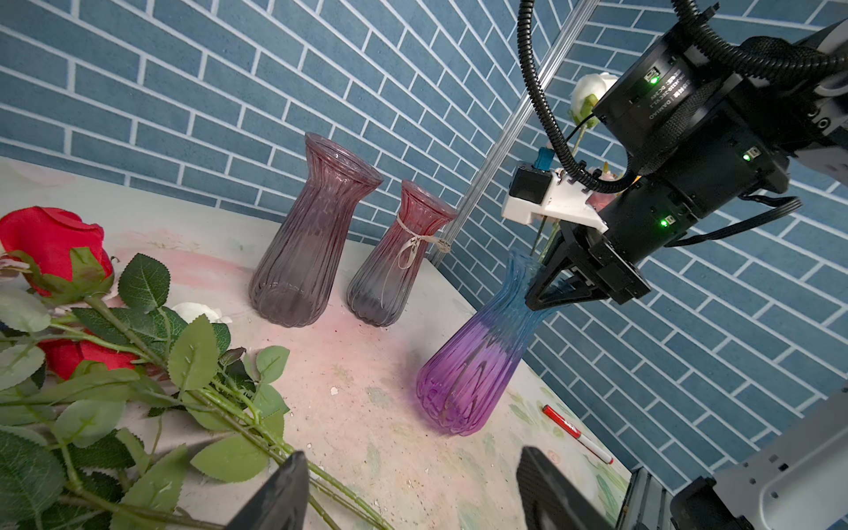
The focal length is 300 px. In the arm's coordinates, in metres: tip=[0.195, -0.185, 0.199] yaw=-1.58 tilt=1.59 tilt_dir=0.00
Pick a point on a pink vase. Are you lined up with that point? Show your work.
Pink vase: at (296, 271)
Where the gripper would land if lowered straight down: below the picture
Error right in the picture ≈ -0.091 m
Error up in the picture ≈ 0.274 m
Picture right, in the arm's axes = (cos(yaw), sin(yaw)) = (cos(-1.58), sin(-1.58)) = (-0.009, -1.000)
Picture up, in the arm's axes = (-sin(yaw), cos(yaw)) = (1.000, -0.009)
Move = error right · picture right + error up · picture up = -0.091 · (-0.009, -1.000) + 0.274 · (1.000, -0.009) = (0.275, 0.089) m
Target = tip + move = (0.195, -0.185) + (0.275, 0.089) = (0.470, -0.096) m
Length of the move = √(0.275² + 0.089²) = 0.289 m
Lined up (within 0.02 m)? 0.289 ≥ 0.02, so no
